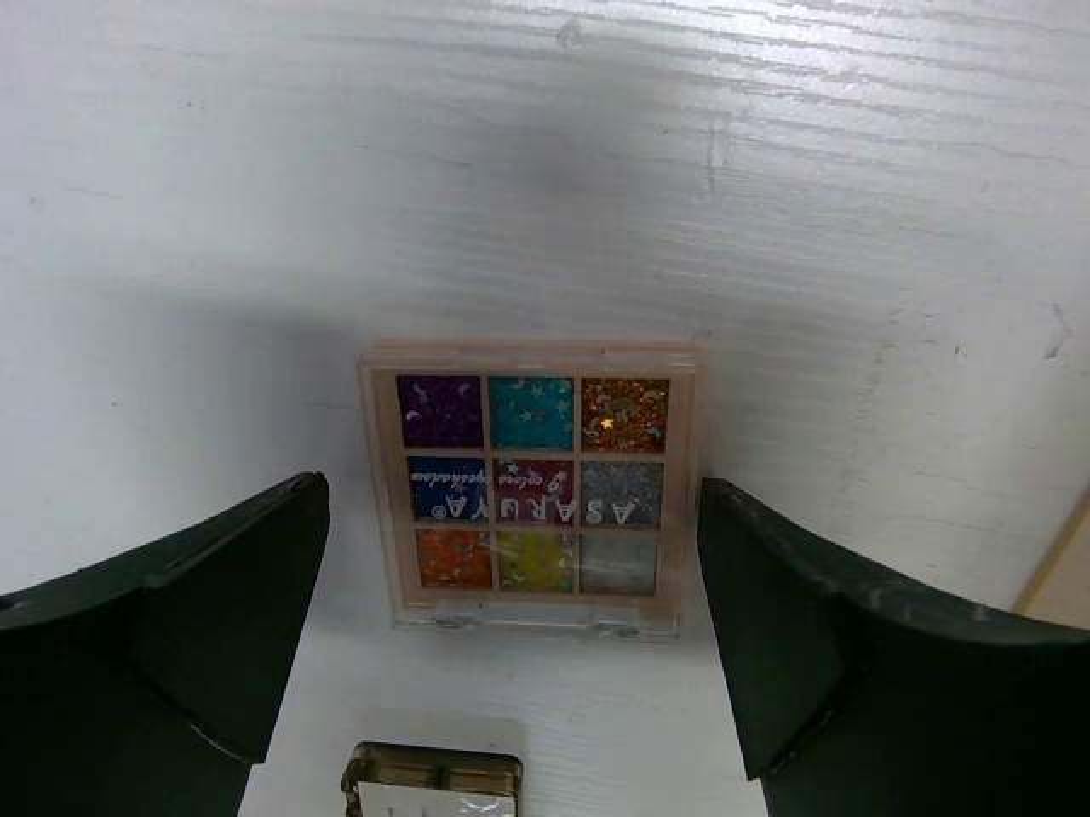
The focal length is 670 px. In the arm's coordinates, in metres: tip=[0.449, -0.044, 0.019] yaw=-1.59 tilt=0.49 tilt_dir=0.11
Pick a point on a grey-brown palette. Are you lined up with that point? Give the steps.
Grey-brown palette: pixel (431, 785)
Going straight down, the gripper lands at: (508, 490)
Offset right in the image ≈ -0.023 m
Offset up in the image ≈ -0.097 m
Image right, in the arm's axes = (cos(yaw), sin(yaw)) = (cos(-1.59), sin(-1.59)) = (-0.019, -1.000)
Image up, in the arm's axes = (-sin(yaw), cos(yaw)) = (1.000, -0.019)
Move = offset right × image right + offset up × image up = -0.023 × (-0.019, -1.000) + (-0.097) × (1.000, -0.019) = (-0.097, 0.025) m
New position = tip + move = (0.449, -0.044) + (-0.097, 0.025) = (0.352, -0.019) m
Length of the move = √((-0.097)² + 0.025²) = 0.100 m
Lined up (within 0.02 m)? 0.100 ≥ 0.02, so no
